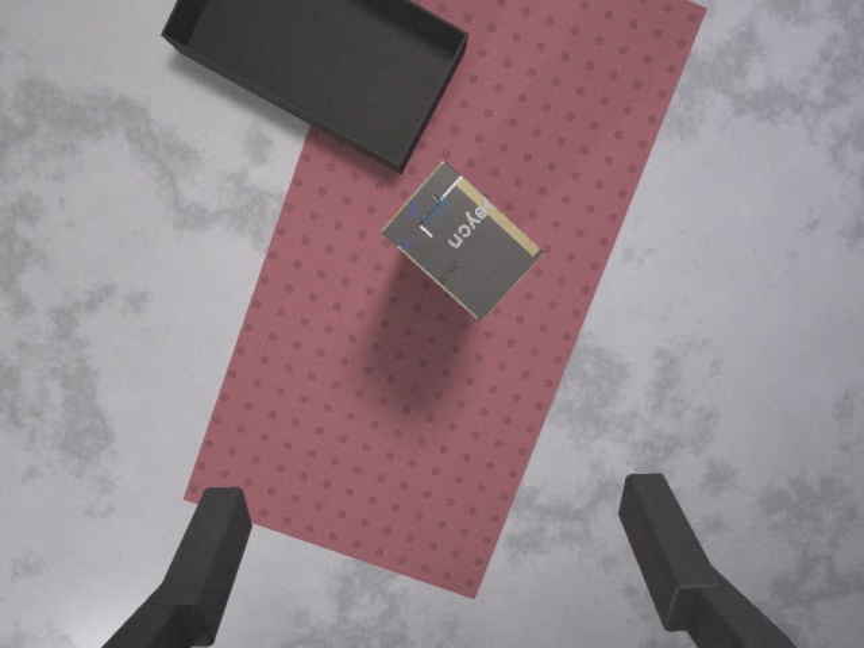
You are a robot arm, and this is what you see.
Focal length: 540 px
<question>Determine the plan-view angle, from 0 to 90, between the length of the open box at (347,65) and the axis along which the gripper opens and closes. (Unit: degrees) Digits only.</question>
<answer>30</answer>
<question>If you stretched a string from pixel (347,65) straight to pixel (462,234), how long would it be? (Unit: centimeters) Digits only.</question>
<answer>25</answer>
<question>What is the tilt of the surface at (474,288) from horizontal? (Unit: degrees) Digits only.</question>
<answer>0</answer>
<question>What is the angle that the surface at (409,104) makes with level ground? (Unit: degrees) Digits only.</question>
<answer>0</answer>
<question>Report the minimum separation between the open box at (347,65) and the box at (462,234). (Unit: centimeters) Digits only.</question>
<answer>4</answer>
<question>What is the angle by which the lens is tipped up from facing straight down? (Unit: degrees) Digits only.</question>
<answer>5</answer>
